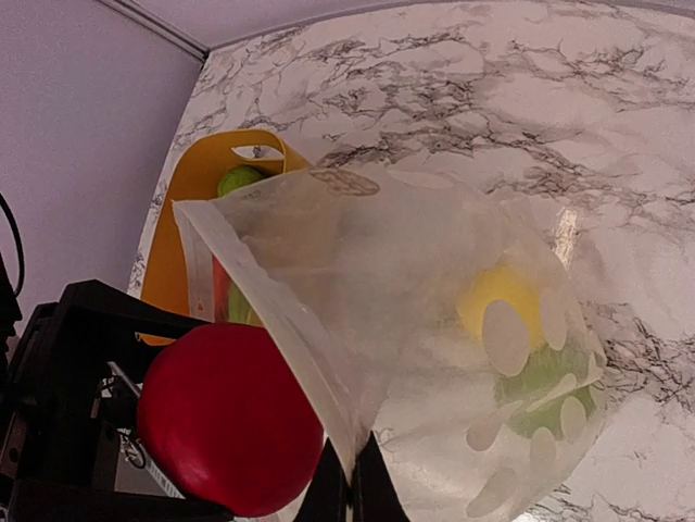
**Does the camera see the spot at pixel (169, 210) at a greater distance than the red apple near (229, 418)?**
yes

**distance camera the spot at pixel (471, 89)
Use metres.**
about 0.357 metres

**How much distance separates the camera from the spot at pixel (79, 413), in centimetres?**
about 12.9 centimetres

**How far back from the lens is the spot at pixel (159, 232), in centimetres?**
about 43.3 centimetres

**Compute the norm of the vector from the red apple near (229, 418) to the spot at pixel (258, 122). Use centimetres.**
about 51.5 centimetres

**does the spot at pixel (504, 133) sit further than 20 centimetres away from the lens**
yes

